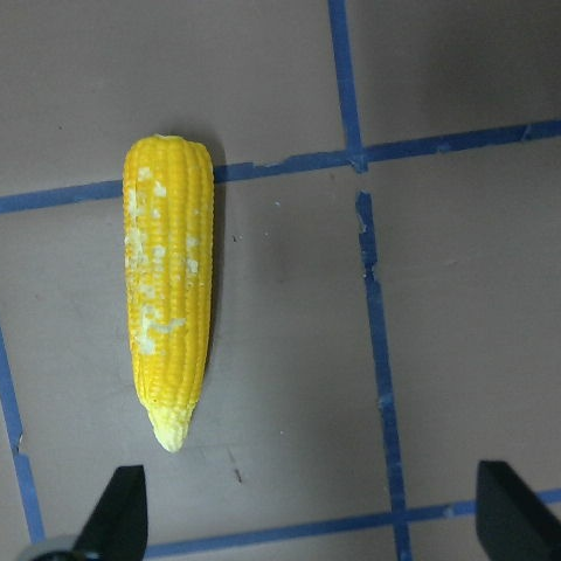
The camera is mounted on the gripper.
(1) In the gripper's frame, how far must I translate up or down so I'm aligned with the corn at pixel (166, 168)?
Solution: up: 0.102 meters
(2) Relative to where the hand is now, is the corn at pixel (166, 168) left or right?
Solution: left
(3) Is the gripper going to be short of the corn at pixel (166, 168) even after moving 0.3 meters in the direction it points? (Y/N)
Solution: N
